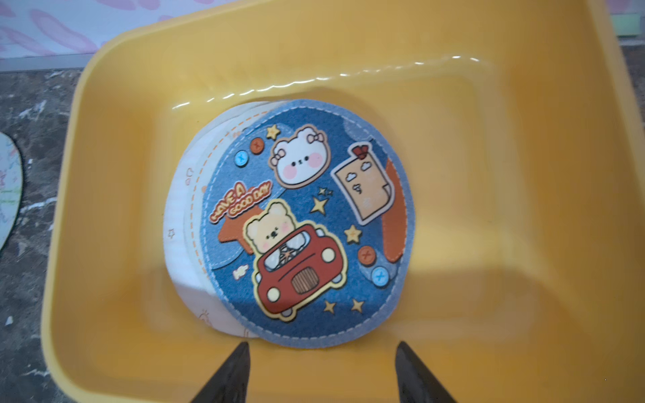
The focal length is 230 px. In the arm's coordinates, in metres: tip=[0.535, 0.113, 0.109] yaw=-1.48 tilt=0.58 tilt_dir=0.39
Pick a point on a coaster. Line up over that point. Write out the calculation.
Coaster: pixel (303, 224)
Where the gripper would land: (345, 285)
Offset right in the image ≈ -0.033 m
Offset up in the image ≈ 0.042 m
Image right, in the arm's axes = (cos(yaw), sin(yaw)) = (cos(-1.48), sin(-1.48)) = (0.091, -0.996)
Image up, in the arm's axes = (-sin(yaw), cos(yaw)) = (0.996, 0.091)
Move = offset right * image right + offset up * image up = -0.033 * (0.091, -0.996) + 0.042 * (0.996, 0.091) = (0.039, 0.037) m
New position = tip + move = (0.535, 0.113) + (0.039, 0.037) = (0.574, 0.150) m
Length of the move = sqrt(0.039^2 + 0.037^2) = 0.054 m
Lined up before the move (within 0.02 m)? 0.054 >= 0.02, so no
